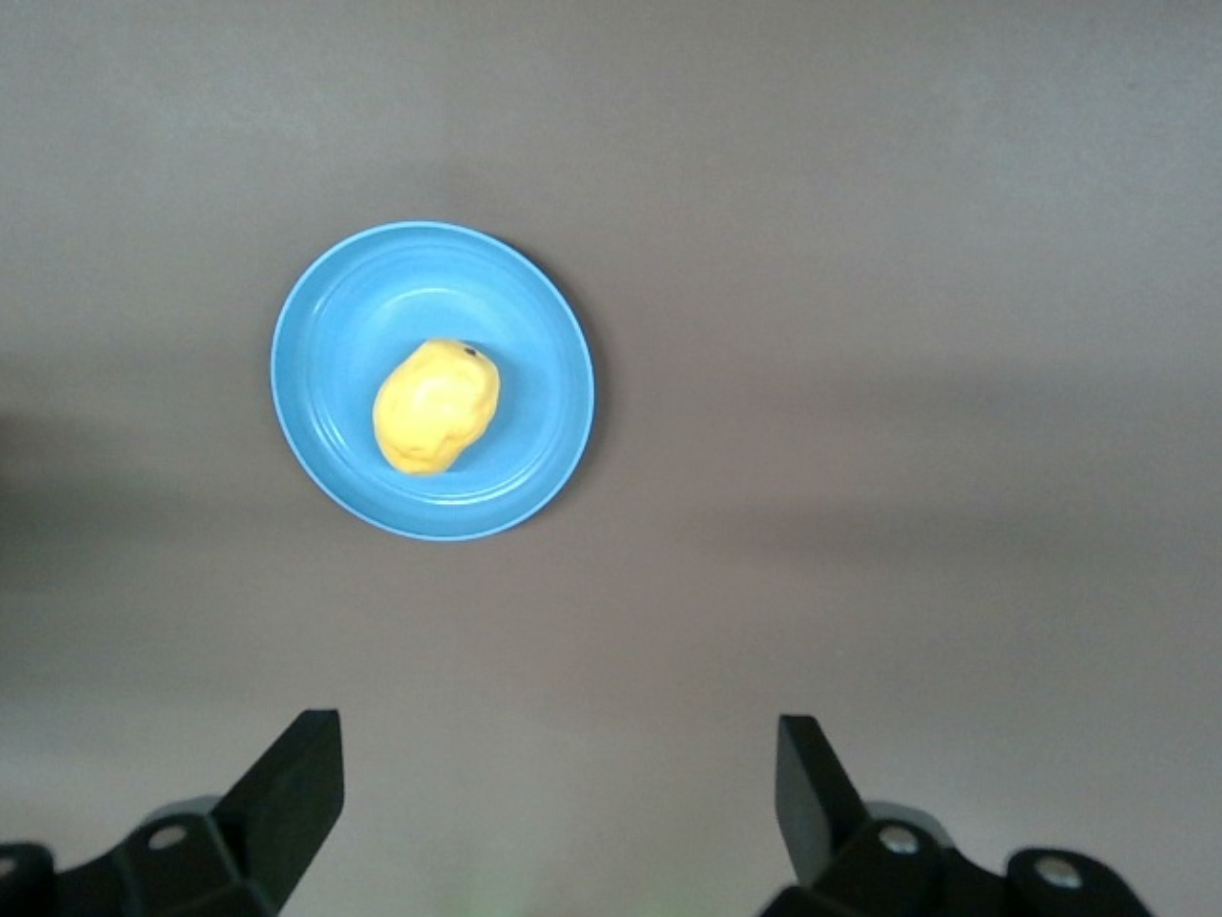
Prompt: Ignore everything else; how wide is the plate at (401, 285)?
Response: 20.0 cm

